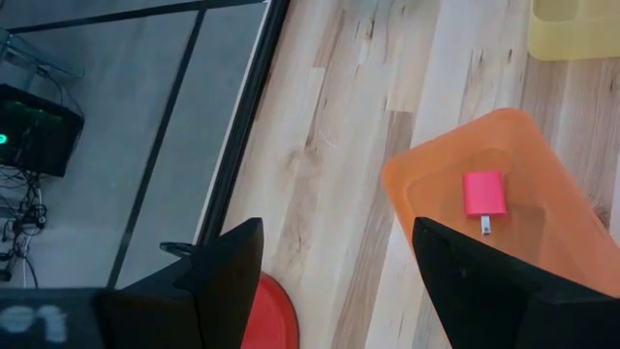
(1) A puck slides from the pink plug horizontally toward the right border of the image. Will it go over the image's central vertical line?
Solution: no
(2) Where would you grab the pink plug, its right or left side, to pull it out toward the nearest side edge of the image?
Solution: right
